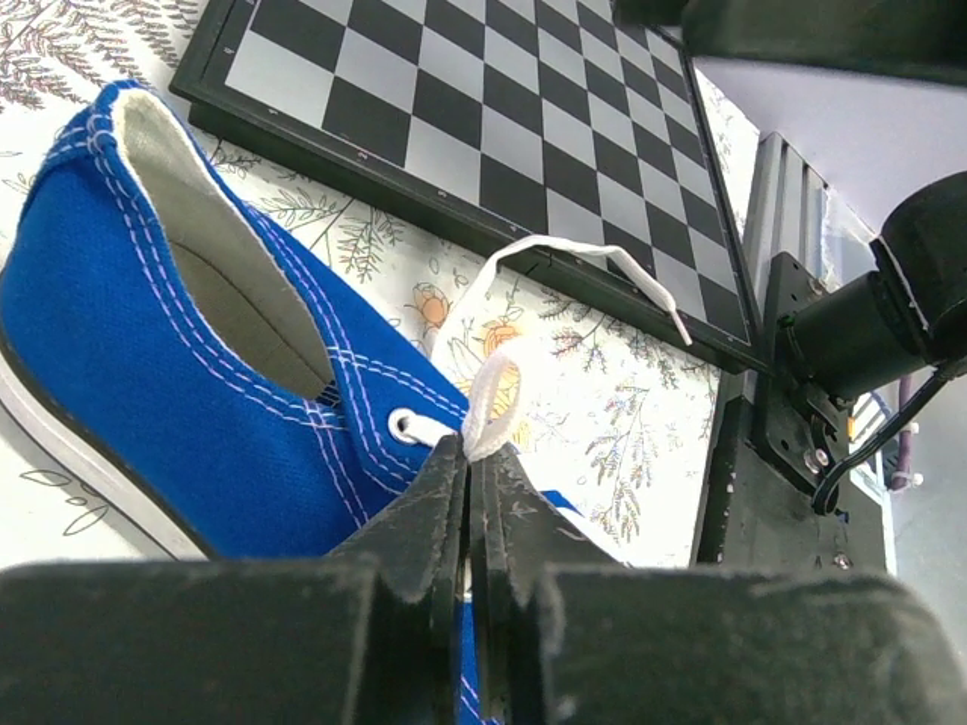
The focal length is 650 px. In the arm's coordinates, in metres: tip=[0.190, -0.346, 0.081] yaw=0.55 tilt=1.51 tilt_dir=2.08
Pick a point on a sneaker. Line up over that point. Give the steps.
Sneaker: pixel (132, 348)
Where the gripper would land: (354, 544)
Offset right in the image ≈ -0.074 m
Offset up in the image ≈ 0.011 m
Image right, in the arm's axes = (cos(yaw), sin(yaw)) = (cos(0.55), sin(0.55)) = (0.853, 0.523)
Image up, in the arm's axes = (-sin(yaw), cos(yaw)) = (-0.523, 0.853)
Move = offset right * image right + offset up * image up = -0.074 * (0.853, 0.523) + 0.011 * (-0.523, 0.853) = (-0.069, -0.029) m
Target = tip + move = (0.190, -0.346) + (-0.069, -0.029) = (0.121, -0.375) m
Length of the move = sqrt((-0.069)^2 + (-0.029)^2) = 0.075 m
Lined up before moving (within 0.02 m)? 0.075 >= 0.02, so no
